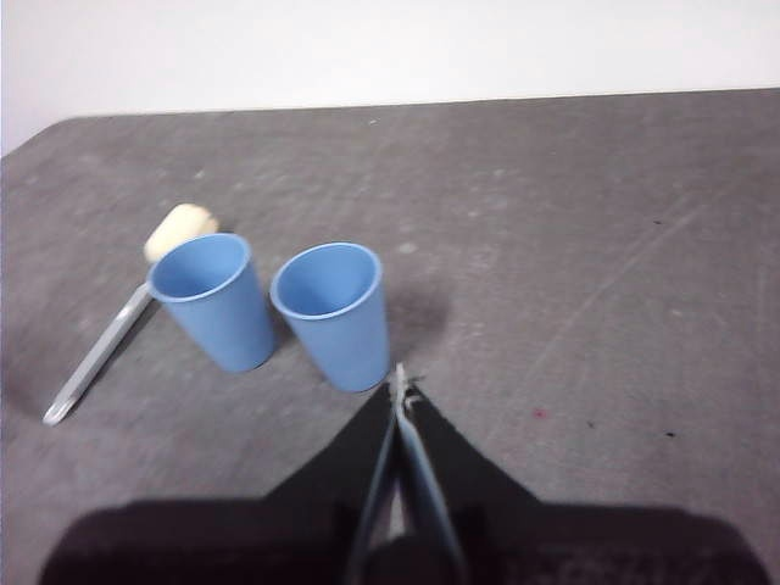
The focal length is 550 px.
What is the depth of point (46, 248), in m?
0.689
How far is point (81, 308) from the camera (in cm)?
59.5
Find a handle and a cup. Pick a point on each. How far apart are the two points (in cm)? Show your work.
Handle: pixel (66, 399), depth: about 49.4 cm
Cup: pixel (204, 280), depth: about 48.0 cm
Difference across the image: about 16.6 cm
Depth difference = 49.4 - 48.0 = 1.4 cm
Total distance = sqrt(difference across the image^2 + depth difference^2) = sqrt(16.6^2 + 1.4^2) = 16.7 cm
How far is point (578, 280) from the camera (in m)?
0.501
